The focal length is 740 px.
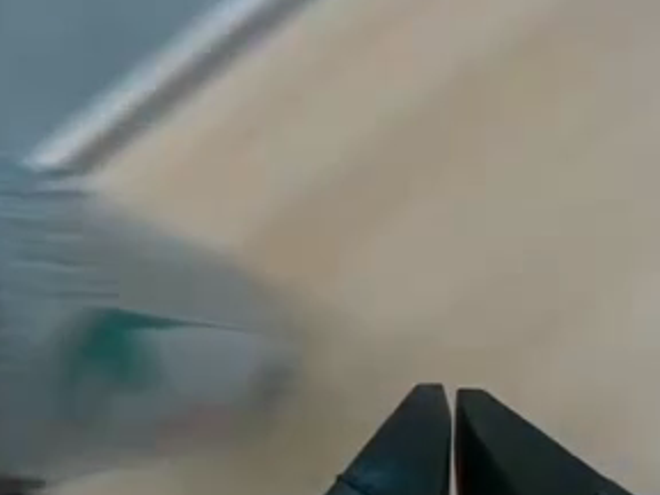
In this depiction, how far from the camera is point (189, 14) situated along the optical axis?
4.100 ft

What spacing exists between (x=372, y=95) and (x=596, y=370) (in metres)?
0.11

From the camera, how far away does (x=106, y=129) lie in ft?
0.89

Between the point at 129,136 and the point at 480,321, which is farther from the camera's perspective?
the point at 129,136

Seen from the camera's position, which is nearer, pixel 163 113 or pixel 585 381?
pixel 585 381

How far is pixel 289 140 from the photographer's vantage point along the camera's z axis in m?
0.25

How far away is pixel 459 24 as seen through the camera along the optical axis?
24.1 centimetres

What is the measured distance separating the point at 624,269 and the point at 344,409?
95mm

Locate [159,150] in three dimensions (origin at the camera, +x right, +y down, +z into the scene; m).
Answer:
(-0.057, -0.032, 0.256)

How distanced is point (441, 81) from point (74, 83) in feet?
3.78

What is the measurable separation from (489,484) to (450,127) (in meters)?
0.17

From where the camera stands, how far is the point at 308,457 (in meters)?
0.23

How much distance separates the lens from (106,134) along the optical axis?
27.0 cm

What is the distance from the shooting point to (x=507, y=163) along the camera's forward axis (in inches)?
9.08

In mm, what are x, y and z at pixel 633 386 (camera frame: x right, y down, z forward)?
(90, 41, 212)

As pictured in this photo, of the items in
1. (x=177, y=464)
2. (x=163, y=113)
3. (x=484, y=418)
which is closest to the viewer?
(x=484, y=418)

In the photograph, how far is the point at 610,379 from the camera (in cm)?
21.4
